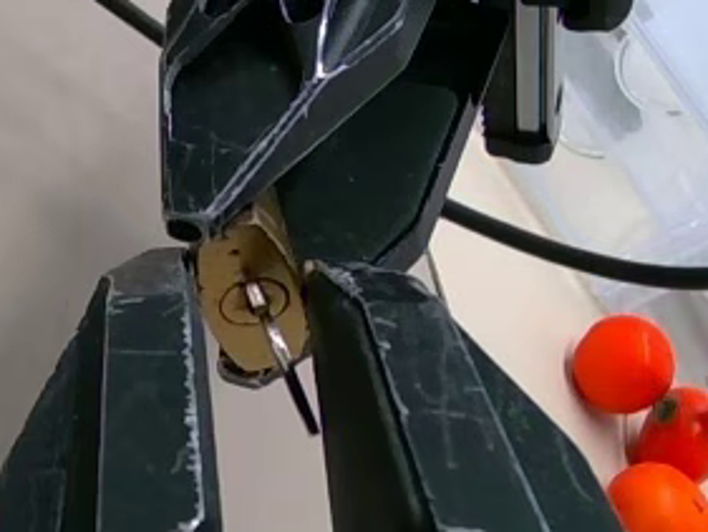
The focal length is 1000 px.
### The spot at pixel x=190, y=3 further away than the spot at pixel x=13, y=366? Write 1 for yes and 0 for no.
0

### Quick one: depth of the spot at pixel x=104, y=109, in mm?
~297 mm

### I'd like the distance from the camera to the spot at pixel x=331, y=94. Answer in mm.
~106 mm

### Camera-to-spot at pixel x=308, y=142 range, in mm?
~107 mm

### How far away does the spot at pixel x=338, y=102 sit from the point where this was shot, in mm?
~107 mm

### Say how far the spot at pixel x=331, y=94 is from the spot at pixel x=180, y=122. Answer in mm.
~16 mm

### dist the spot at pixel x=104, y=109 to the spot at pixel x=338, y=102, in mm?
~206 mm

